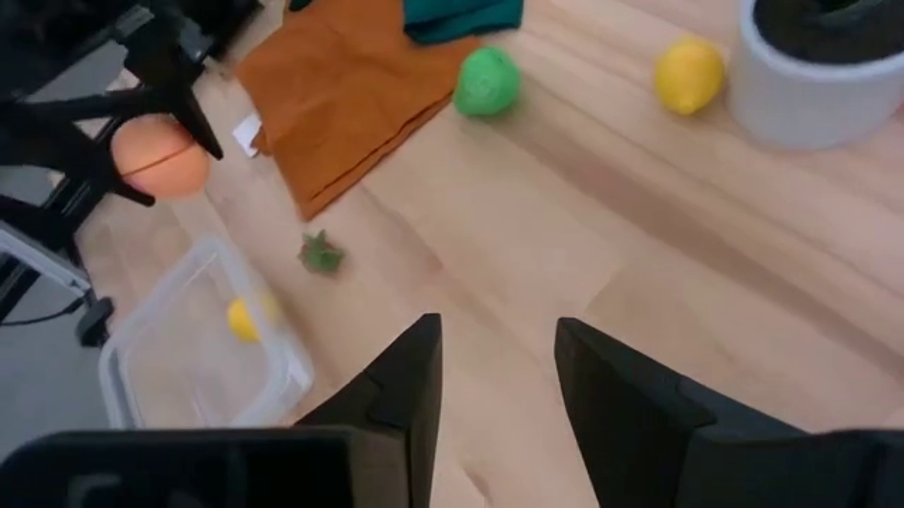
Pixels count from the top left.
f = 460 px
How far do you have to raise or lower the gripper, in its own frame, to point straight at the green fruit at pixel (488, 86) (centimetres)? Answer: 5.6 centimetres up
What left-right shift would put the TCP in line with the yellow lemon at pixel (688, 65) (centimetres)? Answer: 14.4 centimetres right
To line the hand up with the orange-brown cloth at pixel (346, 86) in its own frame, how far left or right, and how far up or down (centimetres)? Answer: 11.5 centimetres left and 5.6 centimetres up
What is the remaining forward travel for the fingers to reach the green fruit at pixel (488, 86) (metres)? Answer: 0.286 metres
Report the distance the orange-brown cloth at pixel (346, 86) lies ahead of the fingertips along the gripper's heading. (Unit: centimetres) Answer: 40.4 centimetres
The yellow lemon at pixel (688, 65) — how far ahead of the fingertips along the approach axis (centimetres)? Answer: 22.3 centimetres
